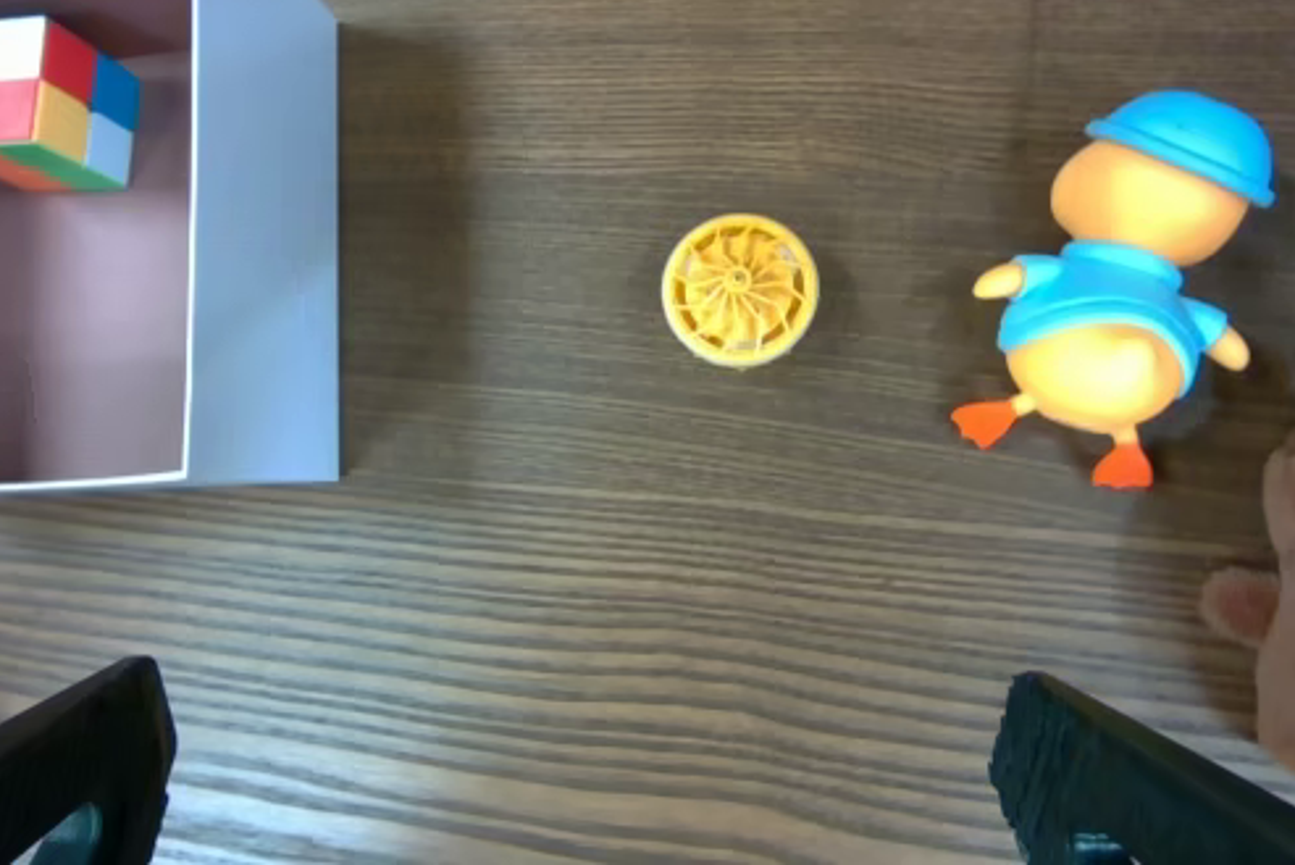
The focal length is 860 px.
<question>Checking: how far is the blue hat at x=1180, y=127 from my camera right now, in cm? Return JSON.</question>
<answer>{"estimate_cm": 24.1}</answer>
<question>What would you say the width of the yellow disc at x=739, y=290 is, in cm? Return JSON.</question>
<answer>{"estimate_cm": 5.1}</answer>
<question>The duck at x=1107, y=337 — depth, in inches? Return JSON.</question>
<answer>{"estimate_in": 9.5}</answer>
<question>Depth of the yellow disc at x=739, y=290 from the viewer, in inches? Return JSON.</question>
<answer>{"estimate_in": 11.1}</answer>
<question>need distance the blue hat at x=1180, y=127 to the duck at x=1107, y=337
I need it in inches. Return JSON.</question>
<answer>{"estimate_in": 2.5}</answer>
